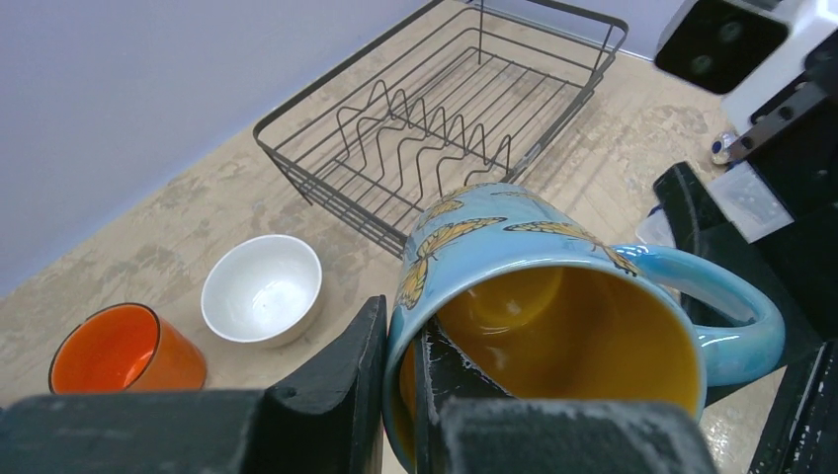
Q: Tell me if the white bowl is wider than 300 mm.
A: No.
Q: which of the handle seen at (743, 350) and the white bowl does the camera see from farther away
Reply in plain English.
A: Given the handle seen at (743, 350) and the white bowl, the farther one from the lens is the white bowl.
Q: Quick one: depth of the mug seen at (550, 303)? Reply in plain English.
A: The distance from the camera to the mug seen at (550, 303) is 177 mm.
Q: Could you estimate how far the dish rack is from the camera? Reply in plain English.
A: The range from the camera to the dish rack is 613 mm.
